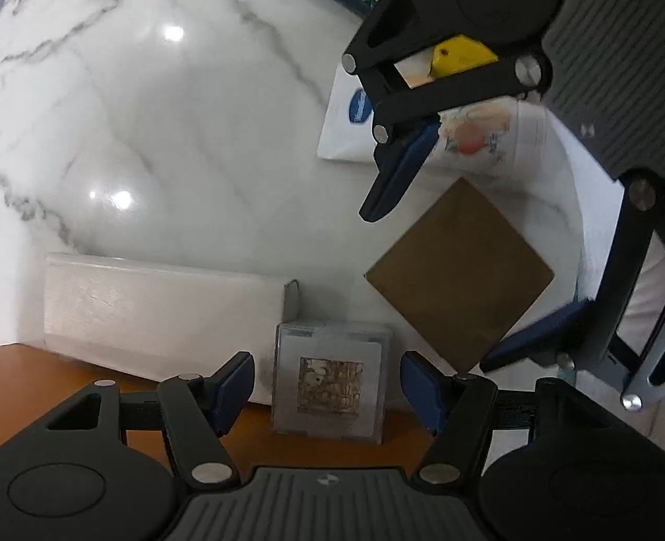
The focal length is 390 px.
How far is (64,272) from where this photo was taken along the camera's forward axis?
17.5cm

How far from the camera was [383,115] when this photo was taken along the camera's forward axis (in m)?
0.120

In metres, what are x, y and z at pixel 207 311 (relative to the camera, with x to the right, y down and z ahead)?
(-0.055, 0.018, 0.166)

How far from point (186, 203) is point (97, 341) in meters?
0.089

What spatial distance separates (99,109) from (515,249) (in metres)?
0.256

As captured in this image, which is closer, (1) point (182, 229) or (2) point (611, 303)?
(2) point (611, 303)

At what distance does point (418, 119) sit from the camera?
0.373ft

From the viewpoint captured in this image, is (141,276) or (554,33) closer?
(554,33)

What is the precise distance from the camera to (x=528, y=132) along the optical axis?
15.7 cm

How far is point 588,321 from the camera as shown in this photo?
91mm

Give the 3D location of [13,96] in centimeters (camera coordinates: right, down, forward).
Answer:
(-27.2, -14.8, 22.0)

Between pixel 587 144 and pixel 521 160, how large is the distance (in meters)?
0.097

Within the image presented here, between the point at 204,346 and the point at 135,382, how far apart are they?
1.94 inches

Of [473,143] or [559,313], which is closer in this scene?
[559,313]

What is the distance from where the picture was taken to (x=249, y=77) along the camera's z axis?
7.77 inches

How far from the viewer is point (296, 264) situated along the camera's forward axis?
192mm

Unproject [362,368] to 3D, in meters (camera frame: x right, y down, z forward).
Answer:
(0.011, 0.037, 0.144)

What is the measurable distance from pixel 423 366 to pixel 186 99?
0.193 m

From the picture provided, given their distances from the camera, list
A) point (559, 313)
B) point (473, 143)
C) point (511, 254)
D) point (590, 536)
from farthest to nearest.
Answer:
point (473, 143) > point (511, 254) > point (559, 313) > point (590, 536)

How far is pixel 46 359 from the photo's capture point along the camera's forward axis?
18.6 cm

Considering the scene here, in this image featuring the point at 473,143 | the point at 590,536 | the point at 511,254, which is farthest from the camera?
the point at 473,143

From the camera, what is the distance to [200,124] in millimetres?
199

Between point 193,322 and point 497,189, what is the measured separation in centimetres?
16.0
